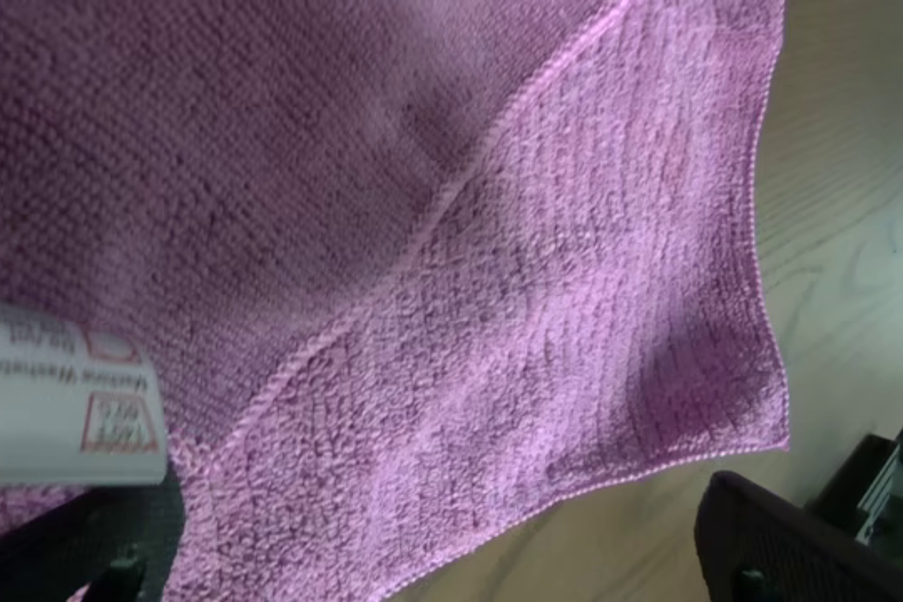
(1) How much should the hand move up or down, in its own frame, to line up with the fluffy purple terry cloth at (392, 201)?
Solution: 40 mm up
(2) How much does the wrist need to advance for the fingertips to be even with the fluffy purple terry cloth?
Solution: 45 mm
(3) What three-part shift, in the hand's frame, reaches the white tag?
Solution: 41 mm left / 35 mm up / 23 mm back
